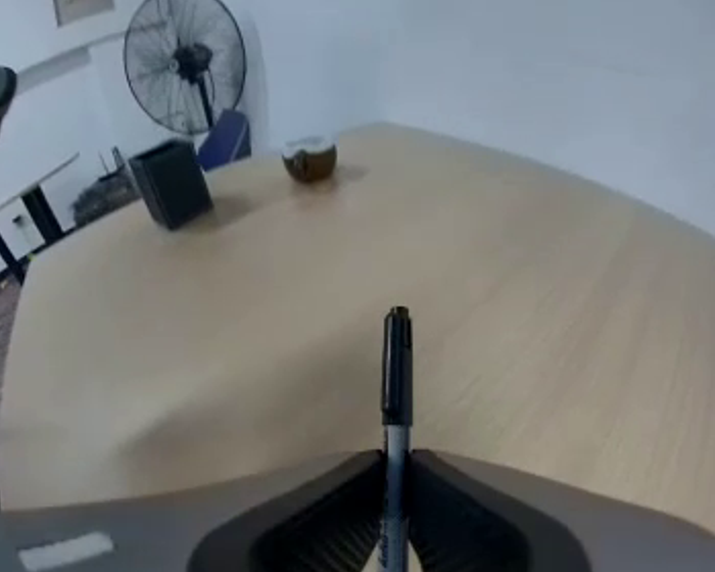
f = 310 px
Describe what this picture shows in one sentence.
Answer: A dark gripper holds an upright marker with a black cap over a light wood-coloured surface, with a dark box-shaped object and a small brown and white round object farther back.
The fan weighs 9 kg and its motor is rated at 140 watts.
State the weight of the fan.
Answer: 9 kg
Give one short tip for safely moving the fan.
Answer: Switch it off and unplug it, then lift it by its stand rather than the cage.
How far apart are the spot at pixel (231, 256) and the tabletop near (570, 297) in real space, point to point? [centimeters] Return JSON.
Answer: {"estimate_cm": 42.5}
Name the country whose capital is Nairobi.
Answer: Kenya
